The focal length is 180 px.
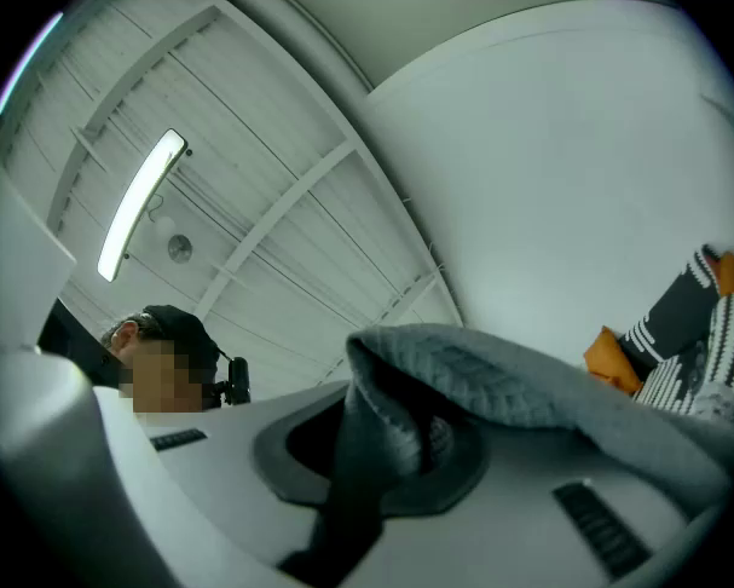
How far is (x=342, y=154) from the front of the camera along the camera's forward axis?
3.746 ft

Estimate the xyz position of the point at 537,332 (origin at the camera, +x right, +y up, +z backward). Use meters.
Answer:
(1.787, -0.412, -1.451)

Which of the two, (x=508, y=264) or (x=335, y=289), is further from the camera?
(x=335, y=289)

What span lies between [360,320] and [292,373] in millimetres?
1088

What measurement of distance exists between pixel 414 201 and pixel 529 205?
1.039m

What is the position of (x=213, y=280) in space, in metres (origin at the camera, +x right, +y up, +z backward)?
(-1.272, 0.110, -1.252)

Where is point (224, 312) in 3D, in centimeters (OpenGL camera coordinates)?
(-129.8, -17.4, -141.6)

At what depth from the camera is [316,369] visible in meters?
2.209

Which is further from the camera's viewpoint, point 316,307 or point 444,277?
point 444,277

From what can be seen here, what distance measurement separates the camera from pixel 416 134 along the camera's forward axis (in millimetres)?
899

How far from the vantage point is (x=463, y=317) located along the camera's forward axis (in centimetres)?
312.8

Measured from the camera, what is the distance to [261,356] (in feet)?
5.850

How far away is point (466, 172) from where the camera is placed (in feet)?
2.885

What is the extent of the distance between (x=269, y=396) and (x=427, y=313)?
8.476 ft

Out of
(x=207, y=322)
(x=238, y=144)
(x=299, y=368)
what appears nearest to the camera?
(x=238, y=144)

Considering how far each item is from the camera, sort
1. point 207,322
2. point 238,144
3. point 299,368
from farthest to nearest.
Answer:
1. point 299,368
2. point 207,322
3. point 238,144

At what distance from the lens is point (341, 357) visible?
91.09 inches

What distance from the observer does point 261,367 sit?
1837 millimetres

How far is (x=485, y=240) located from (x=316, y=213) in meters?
1.403

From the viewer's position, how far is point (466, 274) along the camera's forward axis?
186.5 cm

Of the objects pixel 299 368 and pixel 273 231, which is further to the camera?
pixel 299 368

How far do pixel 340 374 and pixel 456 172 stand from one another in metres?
2.439

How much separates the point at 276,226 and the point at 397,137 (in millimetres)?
1146
